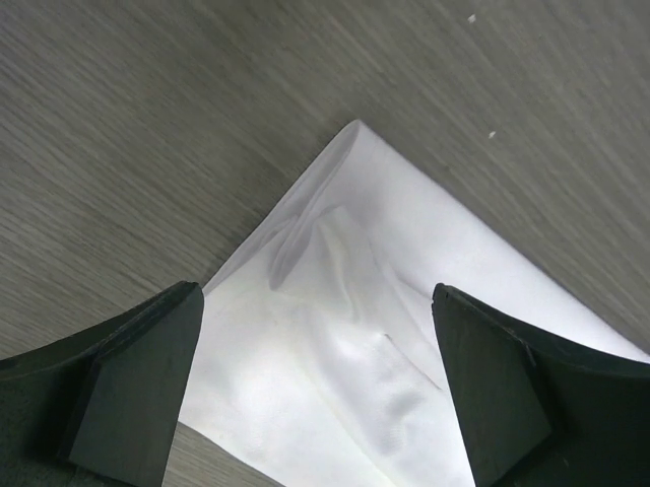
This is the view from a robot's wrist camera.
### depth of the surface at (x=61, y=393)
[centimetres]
around 6.9 cm

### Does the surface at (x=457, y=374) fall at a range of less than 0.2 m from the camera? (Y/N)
Y

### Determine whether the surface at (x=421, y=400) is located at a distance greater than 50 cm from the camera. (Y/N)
N

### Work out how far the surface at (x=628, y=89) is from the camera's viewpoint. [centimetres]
around 21.2 cm

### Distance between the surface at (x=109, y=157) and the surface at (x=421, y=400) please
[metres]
around 0.209 m

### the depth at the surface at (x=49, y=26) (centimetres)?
around 15.7 cm

